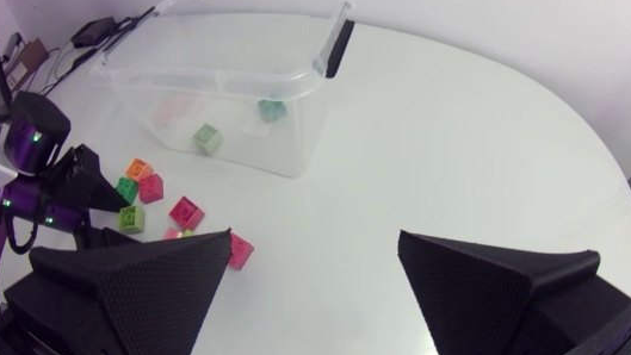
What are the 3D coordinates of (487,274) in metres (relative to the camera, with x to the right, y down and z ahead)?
(0.040, 0.023, 0.052)

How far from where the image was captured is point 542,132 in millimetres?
361

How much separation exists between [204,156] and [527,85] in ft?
2.10

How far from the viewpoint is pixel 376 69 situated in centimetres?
44.0

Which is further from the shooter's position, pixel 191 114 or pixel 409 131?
pixel 409 131

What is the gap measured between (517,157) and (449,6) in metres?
0.33

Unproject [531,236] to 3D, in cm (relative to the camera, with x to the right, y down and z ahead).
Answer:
(29.2, 8.3, 27.6)

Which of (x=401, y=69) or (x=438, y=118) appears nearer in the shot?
(x=438, y=118)

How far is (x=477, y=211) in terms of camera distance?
0.990 ft

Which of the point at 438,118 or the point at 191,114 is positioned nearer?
the point at 191,114

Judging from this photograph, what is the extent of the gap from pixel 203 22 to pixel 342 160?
0.941 feet

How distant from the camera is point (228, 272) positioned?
0.28 meters

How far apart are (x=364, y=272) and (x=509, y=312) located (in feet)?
0.81

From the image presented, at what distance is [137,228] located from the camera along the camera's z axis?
29.6 centimetres

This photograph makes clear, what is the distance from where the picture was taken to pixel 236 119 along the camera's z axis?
244 millimetres

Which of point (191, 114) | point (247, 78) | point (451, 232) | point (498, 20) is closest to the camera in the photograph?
point (247, 78)

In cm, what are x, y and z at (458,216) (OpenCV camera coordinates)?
(17.7, 4.9, 30.1)

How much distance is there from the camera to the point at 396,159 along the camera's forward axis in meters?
0.35

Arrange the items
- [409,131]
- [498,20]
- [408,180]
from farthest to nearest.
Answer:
[498,20] > [409,131] > [408,180]

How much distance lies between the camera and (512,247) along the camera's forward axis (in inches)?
10.70

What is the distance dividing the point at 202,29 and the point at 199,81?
8.76 inches

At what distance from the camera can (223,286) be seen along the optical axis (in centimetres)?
27.4

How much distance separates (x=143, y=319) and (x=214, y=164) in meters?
0.33
